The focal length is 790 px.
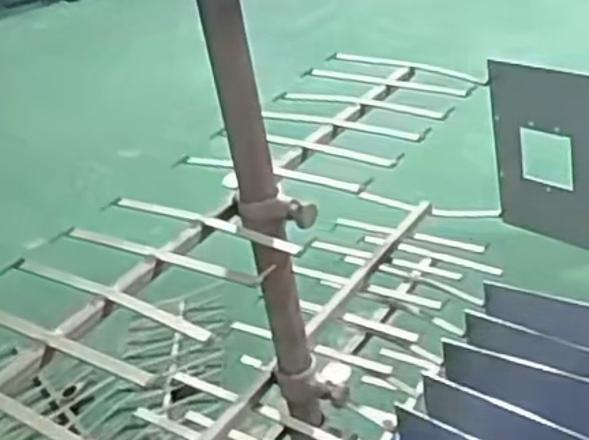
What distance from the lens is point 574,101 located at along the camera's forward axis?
2.058 feet

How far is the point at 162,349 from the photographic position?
3.462 ft

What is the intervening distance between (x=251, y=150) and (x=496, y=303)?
350 millimetres

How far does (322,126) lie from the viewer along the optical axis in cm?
63.0

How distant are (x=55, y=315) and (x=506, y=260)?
111.3 cm

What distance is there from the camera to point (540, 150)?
0.682 meters

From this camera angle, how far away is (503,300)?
753 mm

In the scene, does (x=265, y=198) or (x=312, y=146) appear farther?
(x=312, y=146)

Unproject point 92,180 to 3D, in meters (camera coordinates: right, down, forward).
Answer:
(-0.605, -0.122, 2.453)

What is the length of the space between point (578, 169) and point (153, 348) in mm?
609

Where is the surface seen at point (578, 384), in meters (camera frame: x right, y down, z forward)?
(0.231, 0.134, 0.639)

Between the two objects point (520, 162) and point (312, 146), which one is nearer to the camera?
point (312, 146)

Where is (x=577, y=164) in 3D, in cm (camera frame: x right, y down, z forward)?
(24.3, -4.8, 66.4)

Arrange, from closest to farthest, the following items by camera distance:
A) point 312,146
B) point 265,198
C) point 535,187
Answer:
point 265,198 → point 312,146 → point 535,187

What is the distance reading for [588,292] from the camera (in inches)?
50.67

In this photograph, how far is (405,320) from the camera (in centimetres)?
75.7

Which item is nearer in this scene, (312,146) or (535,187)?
(312,146)

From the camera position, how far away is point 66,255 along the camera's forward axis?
2122 mm

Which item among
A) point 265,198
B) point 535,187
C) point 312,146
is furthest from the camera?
point 535,187

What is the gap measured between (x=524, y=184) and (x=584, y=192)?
0.060m

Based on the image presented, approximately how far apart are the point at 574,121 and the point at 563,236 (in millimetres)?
121

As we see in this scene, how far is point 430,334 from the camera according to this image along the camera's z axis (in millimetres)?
735

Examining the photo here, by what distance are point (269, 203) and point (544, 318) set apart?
327mm
